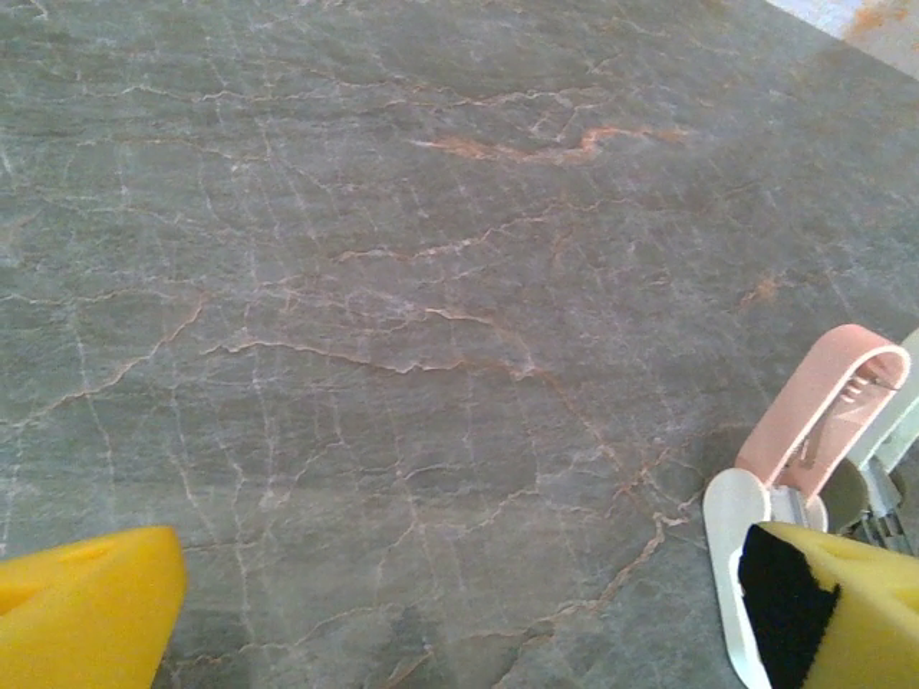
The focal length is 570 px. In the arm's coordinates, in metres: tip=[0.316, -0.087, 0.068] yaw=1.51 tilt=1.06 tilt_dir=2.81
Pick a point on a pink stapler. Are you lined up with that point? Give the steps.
Pink stapler: at (812, 431)
Spot straight below the gripper: (361, 599)
Error right in the image: about 0.135 m
Error up in the image: about 0.053 m
Image right, in the arm's axes = (cos(yaw), sin(yaw)) = (cos(1.51), sin(1.51)) = (0.061, 0.998)
Image up, in the arm's axes = (-sin(yaw), cos(yaw)) = (-0.998, 0.061)
Move = error right * image right + error up * image up = 0.135 * (0.061, 0.998) + 0.053 * (-0.998, 0.061) = (-0.045, 0.138) m
Goal = tip + move = (0.316, -0.087) + (-0.045, 0.138) = (0.271, 0.051) m
Length of the move = sqrt((-0.045)^2 + 0.138^2) = 0.145 m
Lined up (within 0.02 m)? 0.145 >= 0.02, so no
